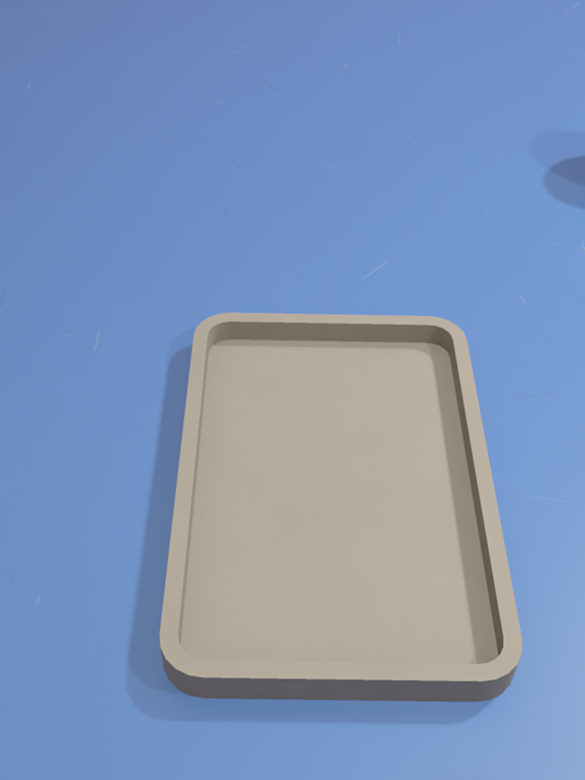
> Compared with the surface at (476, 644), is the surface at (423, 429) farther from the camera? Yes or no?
Yes
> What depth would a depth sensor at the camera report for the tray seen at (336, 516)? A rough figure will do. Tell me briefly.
The range from the camera to the tray seen at (336, 516) is 0.39 metres.
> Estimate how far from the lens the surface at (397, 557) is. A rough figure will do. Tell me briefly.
The camera sees the surface at (397, 557) at a depth of 0.38 metres.
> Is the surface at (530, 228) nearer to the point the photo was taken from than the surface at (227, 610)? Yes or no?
No
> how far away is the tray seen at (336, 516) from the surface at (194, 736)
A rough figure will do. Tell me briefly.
The distance separating the surface at (194, 736) and the tray seen at (336, 516) is roughly 0.10 metres.
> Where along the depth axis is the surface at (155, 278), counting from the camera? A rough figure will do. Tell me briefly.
The camera sees the surface at (155, 278) at a depth of 0.51 metres.
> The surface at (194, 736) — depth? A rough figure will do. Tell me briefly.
The surface at (194, 736) appears at a camera distance of 0.33 metres.
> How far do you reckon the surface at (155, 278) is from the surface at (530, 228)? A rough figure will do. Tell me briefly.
Between the surface at (155, 278) and the surface at (530, 228), the distance is 0.21 metres.
